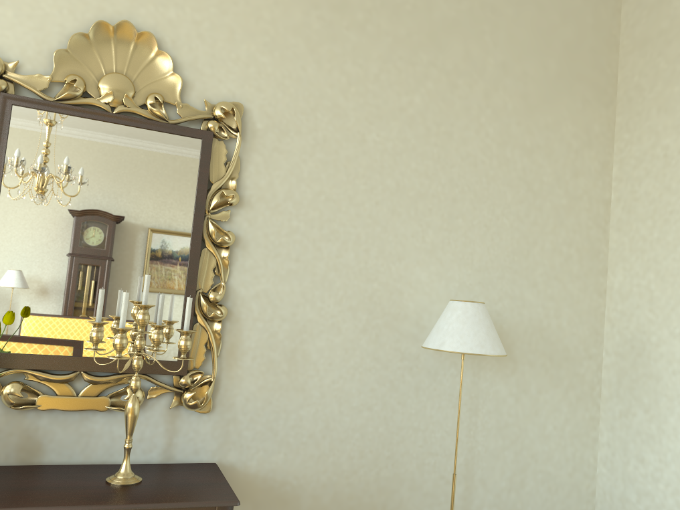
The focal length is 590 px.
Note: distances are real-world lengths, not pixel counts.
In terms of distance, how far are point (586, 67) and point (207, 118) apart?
88.0 inches

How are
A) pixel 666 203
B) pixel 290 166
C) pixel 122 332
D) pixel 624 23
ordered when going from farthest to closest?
1. pixel 624 23
2. pixel 666 203
3. pixel 290 166
4. pixel 122 332

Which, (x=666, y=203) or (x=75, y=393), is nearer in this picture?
(x=75, y=393)

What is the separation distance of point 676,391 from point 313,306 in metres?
1.85

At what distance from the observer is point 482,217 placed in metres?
3.13

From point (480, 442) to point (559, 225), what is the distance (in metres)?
1.26

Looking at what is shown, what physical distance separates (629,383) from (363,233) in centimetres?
168

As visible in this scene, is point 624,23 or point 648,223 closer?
point 648,223

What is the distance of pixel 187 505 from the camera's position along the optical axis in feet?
6.57

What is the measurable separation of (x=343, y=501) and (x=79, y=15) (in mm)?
2422

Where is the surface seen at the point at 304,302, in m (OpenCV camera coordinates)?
(-0.16, 0.22, 2.75)

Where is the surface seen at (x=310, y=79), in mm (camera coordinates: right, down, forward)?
(-138, -827, 2807)

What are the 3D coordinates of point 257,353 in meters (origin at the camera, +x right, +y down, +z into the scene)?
(-0.37, 0.44, 2.66)

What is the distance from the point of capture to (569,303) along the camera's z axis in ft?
10.9

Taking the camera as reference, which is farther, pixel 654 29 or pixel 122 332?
pixel 654 29

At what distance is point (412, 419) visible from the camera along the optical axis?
293 centimetres

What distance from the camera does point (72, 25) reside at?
7.99 feet

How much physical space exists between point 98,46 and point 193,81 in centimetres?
40

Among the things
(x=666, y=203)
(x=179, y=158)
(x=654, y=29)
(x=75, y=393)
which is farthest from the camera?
(x=654, y=29)

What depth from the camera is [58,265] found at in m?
2.33

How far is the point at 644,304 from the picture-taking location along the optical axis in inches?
125

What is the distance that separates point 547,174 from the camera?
330 cm

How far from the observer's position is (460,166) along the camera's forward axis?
10.1 ft
